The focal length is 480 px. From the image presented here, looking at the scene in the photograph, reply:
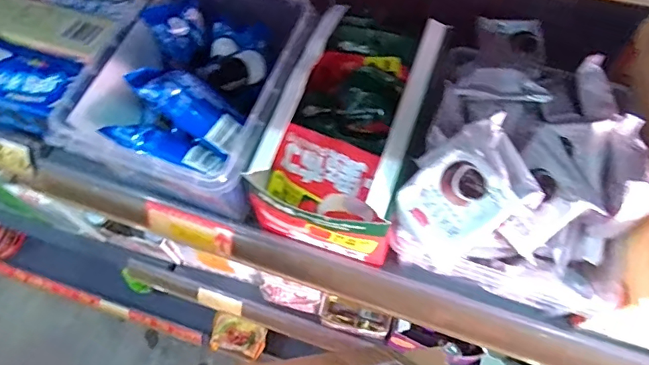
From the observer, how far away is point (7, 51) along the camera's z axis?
16.73 inches

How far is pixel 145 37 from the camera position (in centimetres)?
44.0

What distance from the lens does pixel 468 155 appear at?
1.055 ft

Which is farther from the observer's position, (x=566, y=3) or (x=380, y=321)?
(x=380, y=321)

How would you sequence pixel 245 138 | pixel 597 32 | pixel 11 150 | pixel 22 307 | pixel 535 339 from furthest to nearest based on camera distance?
1. pixel 22 307
2. pixel 597 32
3. pixel 11 150
4. pixel 535 339
5. pixel 245 138

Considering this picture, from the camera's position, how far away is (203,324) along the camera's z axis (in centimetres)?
114.8

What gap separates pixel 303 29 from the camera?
410 mm

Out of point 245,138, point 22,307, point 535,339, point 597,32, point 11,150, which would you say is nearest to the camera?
point 245,138

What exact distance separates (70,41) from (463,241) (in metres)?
0.36

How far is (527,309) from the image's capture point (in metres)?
0.41

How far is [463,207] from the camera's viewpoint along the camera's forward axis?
320 millimetres

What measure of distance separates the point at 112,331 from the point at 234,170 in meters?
1.22

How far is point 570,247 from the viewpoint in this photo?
13.96 inches

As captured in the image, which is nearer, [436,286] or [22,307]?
[436,286]

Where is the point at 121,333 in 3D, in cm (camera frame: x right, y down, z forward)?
(-57.0, 42.2, 135.7)

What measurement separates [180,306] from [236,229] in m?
0.78

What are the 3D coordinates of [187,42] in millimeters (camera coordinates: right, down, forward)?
(-129, -131, 454)

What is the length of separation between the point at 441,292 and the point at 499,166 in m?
0.14

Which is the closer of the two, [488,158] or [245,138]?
[488,158]

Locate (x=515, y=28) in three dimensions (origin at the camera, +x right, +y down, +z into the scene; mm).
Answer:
(204, -165, 519)

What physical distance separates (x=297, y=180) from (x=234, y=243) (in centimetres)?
9.7

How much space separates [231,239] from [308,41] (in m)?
0.19

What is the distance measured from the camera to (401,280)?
1.405 feet
